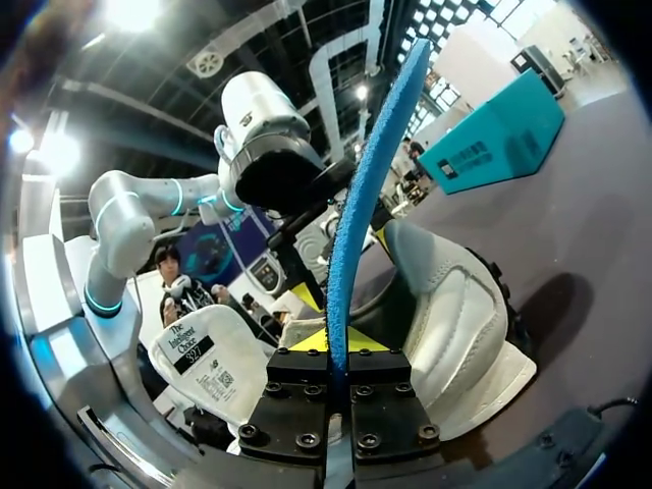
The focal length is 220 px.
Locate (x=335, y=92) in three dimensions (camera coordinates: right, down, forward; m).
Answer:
(-0.139, -5.093, 5.532)

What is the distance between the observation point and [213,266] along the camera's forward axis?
5.311 feet

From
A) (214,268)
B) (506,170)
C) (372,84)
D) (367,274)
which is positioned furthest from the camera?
(372,84)

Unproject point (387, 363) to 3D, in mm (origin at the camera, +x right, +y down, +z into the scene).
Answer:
(19, 45, 75)

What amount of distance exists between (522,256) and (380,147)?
19.8 centimetres

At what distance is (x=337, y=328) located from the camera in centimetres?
8.4

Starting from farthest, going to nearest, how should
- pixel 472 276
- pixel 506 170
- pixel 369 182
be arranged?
pixel 506 170 > pixel 472 276 > pixel 369 182

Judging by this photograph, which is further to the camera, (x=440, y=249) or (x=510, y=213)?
(x=510, y=213)

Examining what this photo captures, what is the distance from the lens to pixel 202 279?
1.557m

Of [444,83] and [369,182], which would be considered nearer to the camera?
[369,182]

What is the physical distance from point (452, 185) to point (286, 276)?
50.5 centimetres

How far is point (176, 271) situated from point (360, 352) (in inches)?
61.85

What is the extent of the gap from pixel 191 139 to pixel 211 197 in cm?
540.3

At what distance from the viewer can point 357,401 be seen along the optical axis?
6.0 cm

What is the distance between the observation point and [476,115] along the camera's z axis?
0.256m

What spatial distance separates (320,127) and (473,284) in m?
7.735

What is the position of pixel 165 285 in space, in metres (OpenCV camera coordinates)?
(-1.197, 0.241, 1.100)

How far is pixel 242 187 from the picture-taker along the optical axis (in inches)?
6.35

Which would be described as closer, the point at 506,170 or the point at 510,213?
the point at 510,213

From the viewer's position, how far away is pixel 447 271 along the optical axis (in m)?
0.100

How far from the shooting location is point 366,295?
432mm

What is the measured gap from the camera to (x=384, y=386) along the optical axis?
0.067 meters

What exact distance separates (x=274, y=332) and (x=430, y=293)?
11.965 ft
